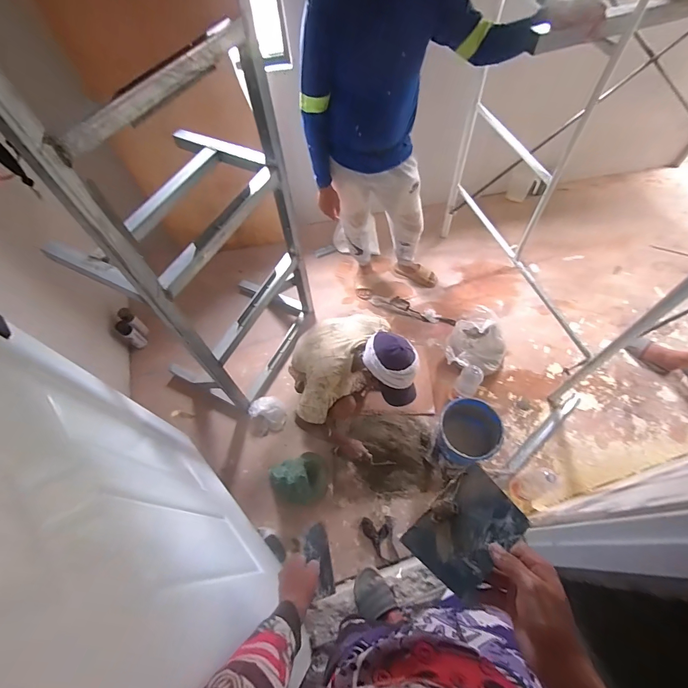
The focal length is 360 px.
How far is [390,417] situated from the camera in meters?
1.776

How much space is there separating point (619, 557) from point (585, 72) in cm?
205.4

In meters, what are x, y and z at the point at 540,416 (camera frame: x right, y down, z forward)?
(0.943, 0.346, 1.722)

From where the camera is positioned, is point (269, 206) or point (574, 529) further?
point (269, 206)

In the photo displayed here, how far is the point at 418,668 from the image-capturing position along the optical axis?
1.382 feet

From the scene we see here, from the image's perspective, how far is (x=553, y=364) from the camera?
1836 mm

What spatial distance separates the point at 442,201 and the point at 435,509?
191.8 cm

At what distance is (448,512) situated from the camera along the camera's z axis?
1.544 feet

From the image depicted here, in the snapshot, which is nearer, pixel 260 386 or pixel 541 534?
pixel 541 534

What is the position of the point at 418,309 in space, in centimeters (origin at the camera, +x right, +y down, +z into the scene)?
(42.5, -20.0, 206.0)

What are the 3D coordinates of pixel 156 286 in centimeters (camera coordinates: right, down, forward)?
(-53.1, -16.3, 101.6)

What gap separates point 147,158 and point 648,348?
2.606 metres

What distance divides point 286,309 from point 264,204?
706 millimetres

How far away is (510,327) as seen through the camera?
2039mm

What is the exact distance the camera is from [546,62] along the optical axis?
5.897 ft

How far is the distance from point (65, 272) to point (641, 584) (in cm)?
256.1

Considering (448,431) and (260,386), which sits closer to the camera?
(448,431)

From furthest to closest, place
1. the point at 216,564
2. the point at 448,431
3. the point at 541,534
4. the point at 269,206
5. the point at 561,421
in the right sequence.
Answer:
1. the point at 269,206
2. the point at 561,421
3. the point at 448,431
4. the point at 541,534
5. the point at 216,564

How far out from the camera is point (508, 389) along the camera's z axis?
1.778m

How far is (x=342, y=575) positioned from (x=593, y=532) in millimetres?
971

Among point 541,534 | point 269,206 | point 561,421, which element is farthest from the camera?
point 269,206

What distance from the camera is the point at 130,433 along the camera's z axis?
1.078 meters

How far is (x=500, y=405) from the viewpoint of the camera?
5.831 feet
